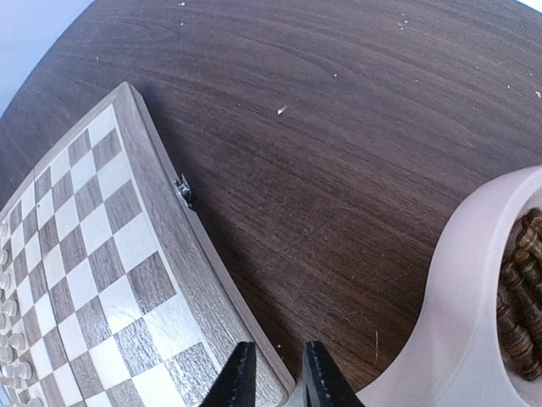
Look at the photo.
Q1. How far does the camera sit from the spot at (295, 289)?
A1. 16.3cm

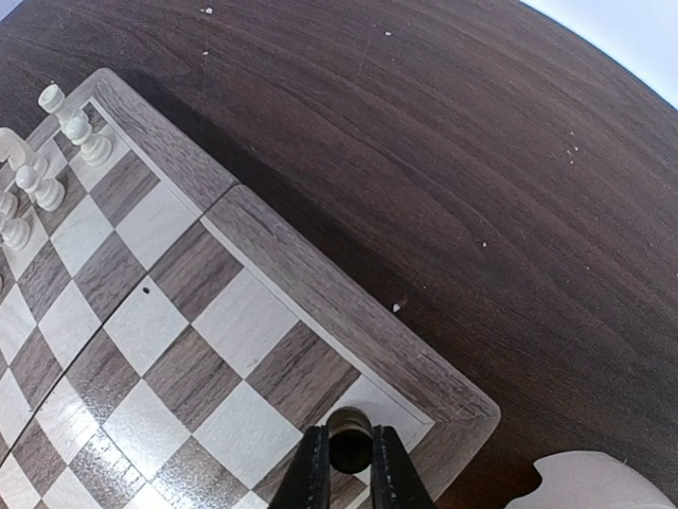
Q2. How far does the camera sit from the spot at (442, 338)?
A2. 15.2cm

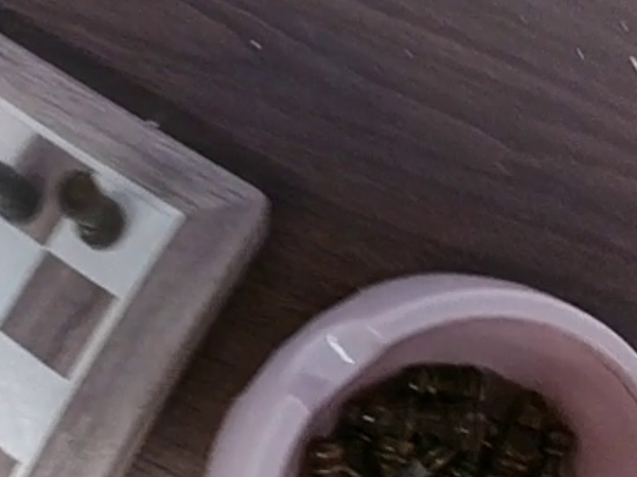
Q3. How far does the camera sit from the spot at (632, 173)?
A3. 23.8cm

